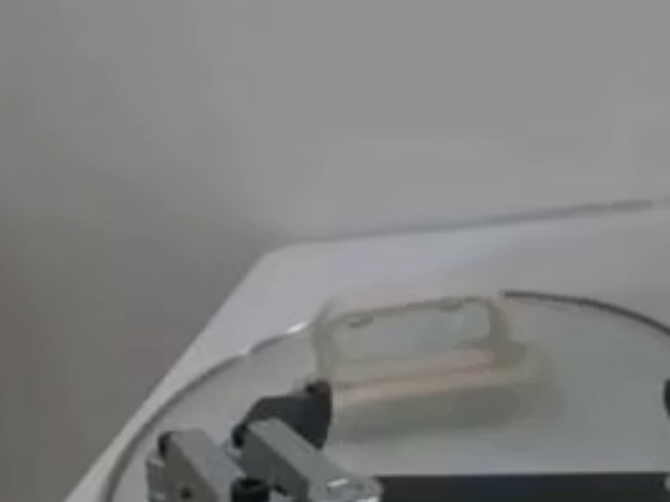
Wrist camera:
[request] Tell me how far into the scene point [351, 3] sits, measured from the camera.
[reply] 615 mm
[request] Who's farther from the camera here, point [412, 442] or point [123, 404]?
[reply] point [123, 404]
[request] What's the distance from my viewpoint to point [356, 57]?
[reply] 629 mm
[request] hey which is further back, point [453, 54] or point [82, 341]
[reply] point [82, 341]
[request] Can you tell how far point [110, 429] is from the camera?
[reply] 798 mm
